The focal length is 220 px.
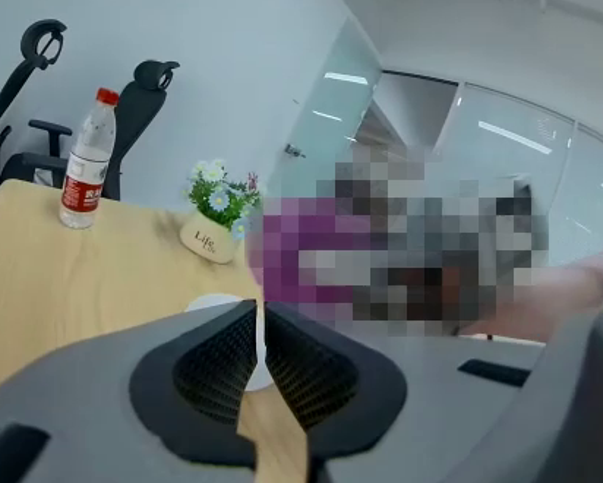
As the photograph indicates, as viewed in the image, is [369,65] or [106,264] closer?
[106,264]

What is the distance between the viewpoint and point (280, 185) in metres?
1.99

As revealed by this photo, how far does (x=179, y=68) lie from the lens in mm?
910

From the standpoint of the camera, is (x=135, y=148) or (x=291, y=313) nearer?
(x=291, y=313)

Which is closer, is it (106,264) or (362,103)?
(106,264)

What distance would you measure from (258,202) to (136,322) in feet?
0.86

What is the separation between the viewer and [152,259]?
0.32m

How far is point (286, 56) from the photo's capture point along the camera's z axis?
1306mm

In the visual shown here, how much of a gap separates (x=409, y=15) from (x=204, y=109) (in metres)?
2.78

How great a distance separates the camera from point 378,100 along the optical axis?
90.95 inches

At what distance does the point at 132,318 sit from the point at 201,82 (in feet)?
4.66

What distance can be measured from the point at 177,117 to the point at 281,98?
33.20 inches

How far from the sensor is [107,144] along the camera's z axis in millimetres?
222

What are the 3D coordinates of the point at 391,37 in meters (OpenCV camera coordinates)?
(1.222, -2.347, 1.935)

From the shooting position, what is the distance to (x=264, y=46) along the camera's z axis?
1.16 meters

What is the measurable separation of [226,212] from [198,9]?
55.29 inches

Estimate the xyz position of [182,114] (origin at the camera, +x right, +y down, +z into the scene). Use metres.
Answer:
(-0.733, -0.776, 1.095)

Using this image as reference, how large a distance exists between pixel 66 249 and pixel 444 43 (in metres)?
3.15

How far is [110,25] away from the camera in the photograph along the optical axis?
520 mm

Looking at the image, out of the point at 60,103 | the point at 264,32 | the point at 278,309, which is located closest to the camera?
the point at 278,309

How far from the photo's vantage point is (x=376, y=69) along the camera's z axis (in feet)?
6.62

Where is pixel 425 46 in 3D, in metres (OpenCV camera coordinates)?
(1.483, -2.010, 1.744)

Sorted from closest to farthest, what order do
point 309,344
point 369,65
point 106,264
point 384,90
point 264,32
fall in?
point 309,344 → point 106,264 → point 264,32 → point 369,65 → point 384,90
